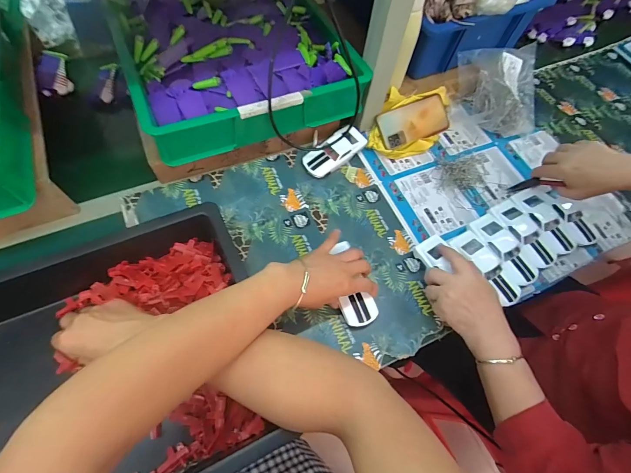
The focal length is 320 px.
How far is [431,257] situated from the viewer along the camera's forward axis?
51.7 centimetres

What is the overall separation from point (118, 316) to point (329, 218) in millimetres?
343

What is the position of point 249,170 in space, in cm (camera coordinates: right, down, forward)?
(-12.0, -12.1, 58.8)

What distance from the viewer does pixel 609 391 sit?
37.6 cm

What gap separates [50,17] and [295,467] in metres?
1.032

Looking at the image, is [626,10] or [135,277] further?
[626,10]

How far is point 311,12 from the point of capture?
609 mm

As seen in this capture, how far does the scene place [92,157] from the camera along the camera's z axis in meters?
0.662

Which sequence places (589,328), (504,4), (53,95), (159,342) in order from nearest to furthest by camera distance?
1. (159,342)
2. (589,328)
3. (504,4)
4. (53,95)

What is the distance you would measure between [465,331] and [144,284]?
446 millimetres

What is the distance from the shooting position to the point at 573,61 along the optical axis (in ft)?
2.657

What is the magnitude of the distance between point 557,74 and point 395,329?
0.777 metres

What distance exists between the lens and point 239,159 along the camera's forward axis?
0.595m

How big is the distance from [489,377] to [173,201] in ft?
1.781

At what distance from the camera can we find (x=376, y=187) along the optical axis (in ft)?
1.982

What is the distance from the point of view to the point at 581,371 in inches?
17.56

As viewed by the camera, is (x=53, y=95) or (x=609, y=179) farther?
(x=53, y=95)

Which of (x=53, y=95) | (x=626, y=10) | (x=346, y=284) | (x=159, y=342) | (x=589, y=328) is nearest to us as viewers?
(x=159, y=342)

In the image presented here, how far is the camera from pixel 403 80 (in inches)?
24.89

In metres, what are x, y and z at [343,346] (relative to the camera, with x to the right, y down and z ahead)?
(0.042, 0.162, 0.471)

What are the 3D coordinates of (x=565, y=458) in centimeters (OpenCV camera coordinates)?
(26.7, 23.7, 34.3)

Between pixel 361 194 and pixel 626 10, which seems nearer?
pixel 361 194

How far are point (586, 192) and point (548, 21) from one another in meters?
0.623
